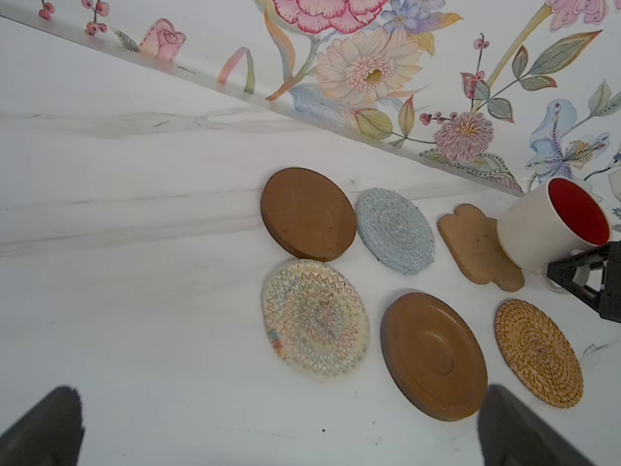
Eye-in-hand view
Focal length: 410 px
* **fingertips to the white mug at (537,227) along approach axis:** 312 millimeters
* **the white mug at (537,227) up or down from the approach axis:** down
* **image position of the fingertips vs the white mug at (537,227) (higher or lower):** lower
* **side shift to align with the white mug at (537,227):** right 279 millimeters
